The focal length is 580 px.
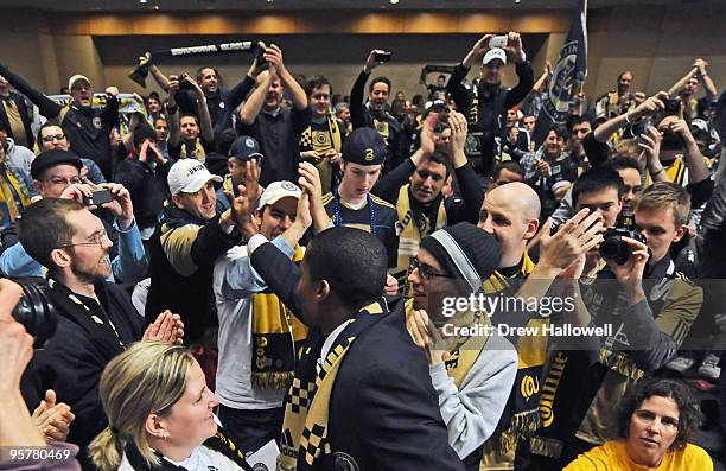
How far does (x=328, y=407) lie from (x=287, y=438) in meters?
0.55

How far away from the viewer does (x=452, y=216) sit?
3420mm

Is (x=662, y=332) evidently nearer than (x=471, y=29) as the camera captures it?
Yes

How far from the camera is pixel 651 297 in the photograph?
218 centimetres

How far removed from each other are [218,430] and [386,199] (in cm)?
201

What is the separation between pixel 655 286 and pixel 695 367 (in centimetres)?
122

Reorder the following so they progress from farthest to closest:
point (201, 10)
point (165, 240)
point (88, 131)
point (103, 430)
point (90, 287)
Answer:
point (201, 10)
point (88, 131)
point (165, 240)
point (90, 287)
point (103, 430)

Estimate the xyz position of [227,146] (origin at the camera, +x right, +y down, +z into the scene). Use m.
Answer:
(-1.29, -0.85, 5.49)

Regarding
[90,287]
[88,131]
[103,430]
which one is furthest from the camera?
[88,131]

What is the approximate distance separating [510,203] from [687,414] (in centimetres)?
105

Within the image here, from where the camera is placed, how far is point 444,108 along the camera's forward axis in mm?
3637

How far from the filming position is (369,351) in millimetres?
1411

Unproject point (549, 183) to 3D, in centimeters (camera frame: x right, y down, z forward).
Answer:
(162, -45, 500)

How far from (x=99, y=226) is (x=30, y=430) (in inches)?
42.3

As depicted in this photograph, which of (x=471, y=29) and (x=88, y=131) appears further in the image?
(x=471, y=29)

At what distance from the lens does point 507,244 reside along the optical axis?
2158mm

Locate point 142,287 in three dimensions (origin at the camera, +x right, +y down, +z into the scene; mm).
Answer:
(-1094, 259, 2867)

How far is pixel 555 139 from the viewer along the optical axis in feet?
17.7

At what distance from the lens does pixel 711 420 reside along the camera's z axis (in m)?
3.15

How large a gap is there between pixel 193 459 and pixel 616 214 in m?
2.00

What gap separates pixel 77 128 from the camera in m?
5.77

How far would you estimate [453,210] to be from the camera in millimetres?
3432
